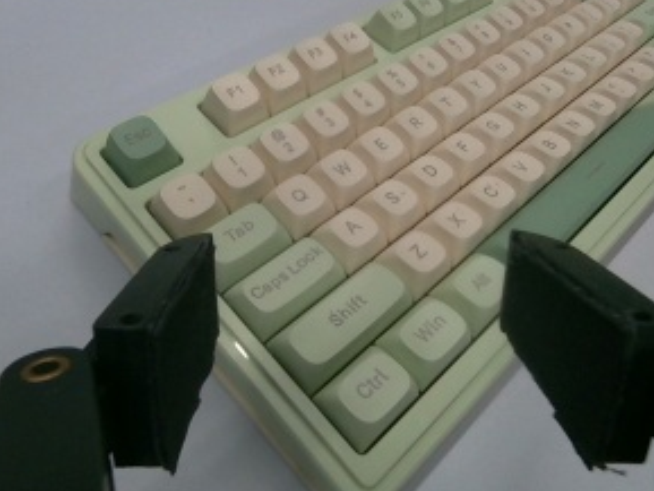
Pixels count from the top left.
what is distance of pixel (544, 446) to the camera
[millimetres]
Answer:
148 mm
what depth is pixel (643, 109) at
[millimetres]
Answer:
206 mm
Tell me which of pixel (431, 98) and pixel (365, 179) is more distant from the lens.
Answer:
pixel (431, 98)
Tell me how far into the scene pixel (184, 406) sits, measured from the camera. [millimetres]
Answer:
77 mm
dist pixel (544, 446) to pixel (184, 406)? [millimetres]
Answer:
117 mm
What's the z-distance of pixel (127, 345) from the camera? [millimetres]
Answer:
66 mm
Please report the distance between the lens and pixel (541, 338). [millimetres]
Answer:
86 mm
How much is the distance from pixel (541, 338) to pixel (365, 179)? [millimetres]
Answer:
90 mm
